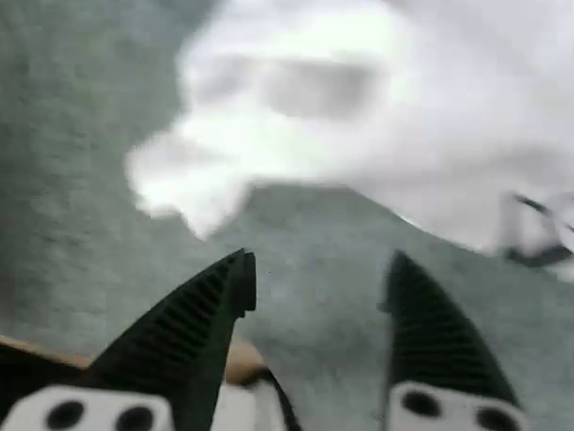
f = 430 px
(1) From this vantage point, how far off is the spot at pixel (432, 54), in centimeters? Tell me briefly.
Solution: The spot at pixel (432, 54) has a depth from the camera of 16.8 centimeters.
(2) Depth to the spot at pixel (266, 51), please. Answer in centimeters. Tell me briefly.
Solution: From the viewpoint of this photo, the spot at pixel (266, 51) is 17.0 centimeters away.
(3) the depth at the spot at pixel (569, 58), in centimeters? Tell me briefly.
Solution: The range from the camera to the spot at pixel (569, 58) is 16.7 centimeters.
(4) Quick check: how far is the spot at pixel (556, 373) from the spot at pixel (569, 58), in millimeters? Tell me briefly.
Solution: The distance from the spot at pixel (556, 373) to the spot at pixel (569, 58) is 182 millimeters.
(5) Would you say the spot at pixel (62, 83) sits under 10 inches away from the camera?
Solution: yep
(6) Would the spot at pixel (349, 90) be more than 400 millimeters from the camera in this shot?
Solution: nope
